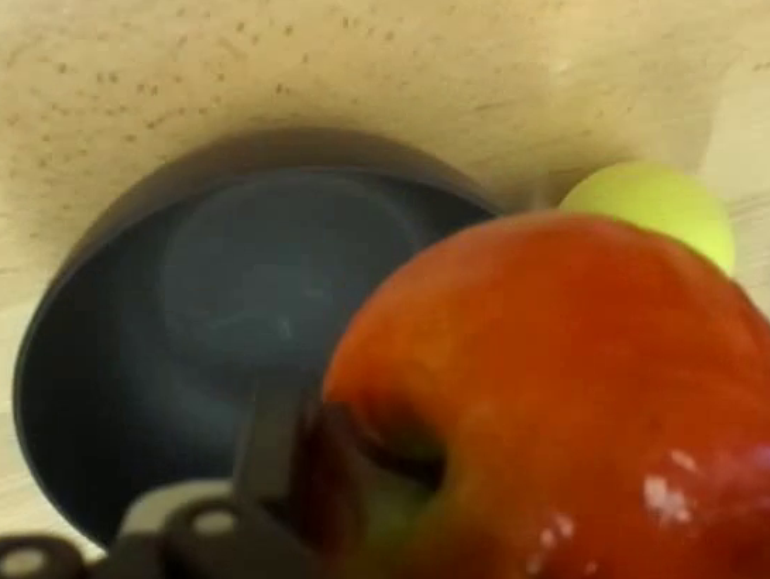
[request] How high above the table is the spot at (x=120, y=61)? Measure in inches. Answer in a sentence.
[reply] Its height is 0.0 inches.
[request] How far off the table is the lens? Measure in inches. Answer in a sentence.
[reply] It's 11.6 inches up.
